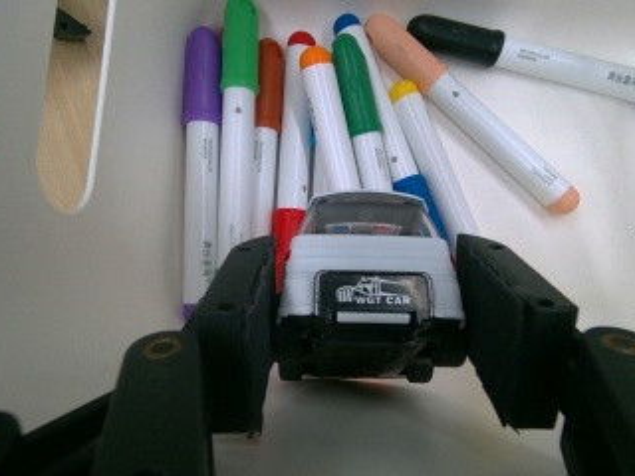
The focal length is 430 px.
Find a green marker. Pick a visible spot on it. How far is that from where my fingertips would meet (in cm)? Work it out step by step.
Where the fingertips would meet: at (364, 263), depth ~ 11.2 cm
Green marker: at (350, 62), depth ~ 20.3 cm
Forward = object depth - fingertip depth = 20.3 - 11.2 = 9.1 cm
Right of the fingertips ~ 0.0 cm
Down from the fingertips ~ -8.9 cm
Total distance = sqrt(forward**2 + right**2 + down**2) = sqrt(9.1**2 + 0.0**2 + (-8.9)**2) = 12.7 cm
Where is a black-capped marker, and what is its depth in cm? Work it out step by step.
Pixel: (481, 44)
Opposite edges: (537, 76), (544, 45)
Size in the image = sqrt((544 - 537)**2 + (76 - 45)**2) = 32 px
Real size ~ 1.6 cm
Distance = focal length * real size / size in the image = 430 * 1.6 / 32 = 21.5 cm
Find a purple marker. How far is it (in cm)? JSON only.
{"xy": [201, 92], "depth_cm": 18.6}
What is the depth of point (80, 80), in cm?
22.2
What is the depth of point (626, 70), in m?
0.218
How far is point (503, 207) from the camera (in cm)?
22.0
